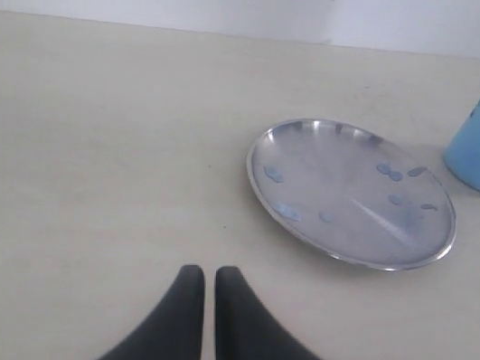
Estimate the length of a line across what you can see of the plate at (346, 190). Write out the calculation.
True span: about 20.5 cm
Edge pixels: (252, 144), (452, 244)
Span in pixels = sqrt((452 - 252)^2 + (244 - 144)^2) = 224 px
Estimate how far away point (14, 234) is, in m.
0.337
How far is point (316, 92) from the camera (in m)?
0.594
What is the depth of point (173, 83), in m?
0.542
